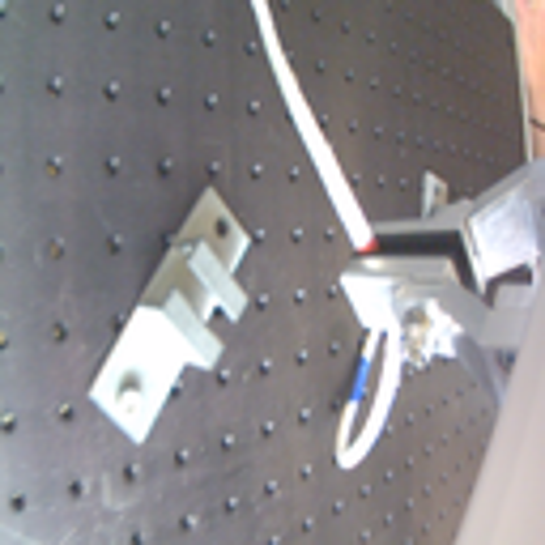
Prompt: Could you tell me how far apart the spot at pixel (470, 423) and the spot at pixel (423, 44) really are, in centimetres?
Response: 23.9 centimetres or so.

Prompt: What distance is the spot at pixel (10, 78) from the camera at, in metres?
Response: It's about 0.153 metres away.

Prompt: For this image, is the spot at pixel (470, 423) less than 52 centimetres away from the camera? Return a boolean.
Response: true

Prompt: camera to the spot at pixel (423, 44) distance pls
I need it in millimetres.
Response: 322 millimetres, roughly.

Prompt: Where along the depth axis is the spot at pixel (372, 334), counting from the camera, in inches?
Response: Somewhere near 10.5 inches.

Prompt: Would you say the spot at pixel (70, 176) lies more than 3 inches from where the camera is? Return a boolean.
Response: true

